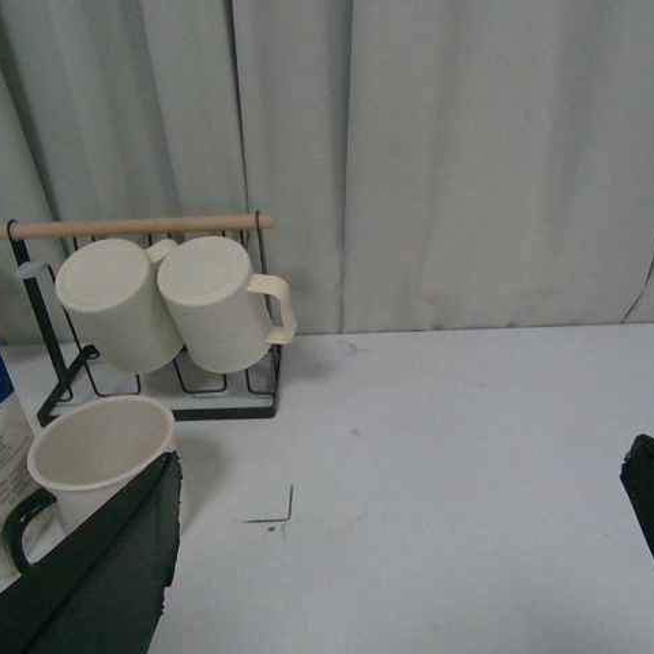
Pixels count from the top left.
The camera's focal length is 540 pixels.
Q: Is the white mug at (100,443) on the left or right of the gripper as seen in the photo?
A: Left
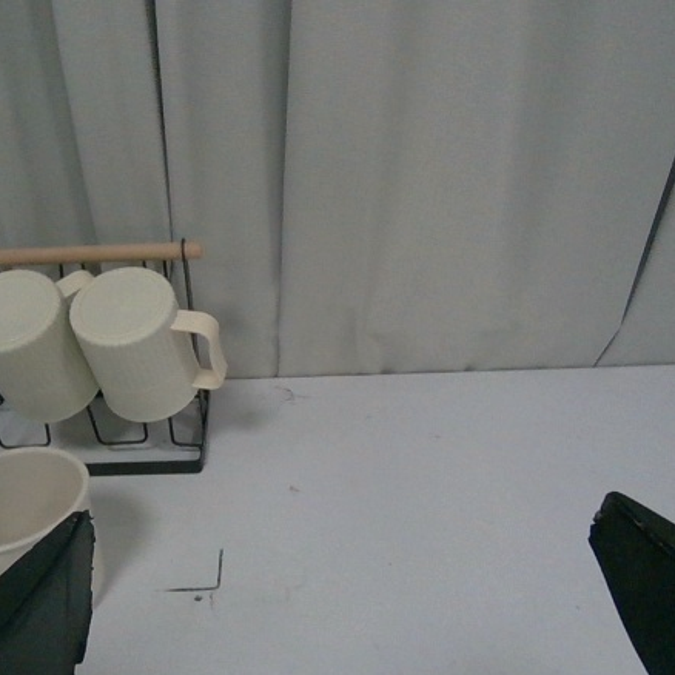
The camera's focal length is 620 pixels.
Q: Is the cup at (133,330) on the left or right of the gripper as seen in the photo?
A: Left
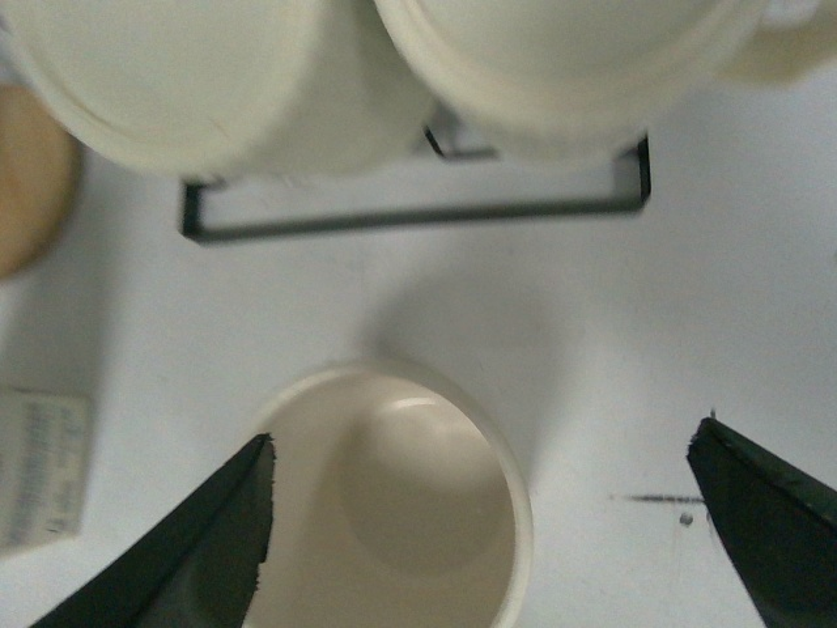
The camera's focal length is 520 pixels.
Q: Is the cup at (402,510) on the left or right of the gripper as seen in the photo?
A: Left
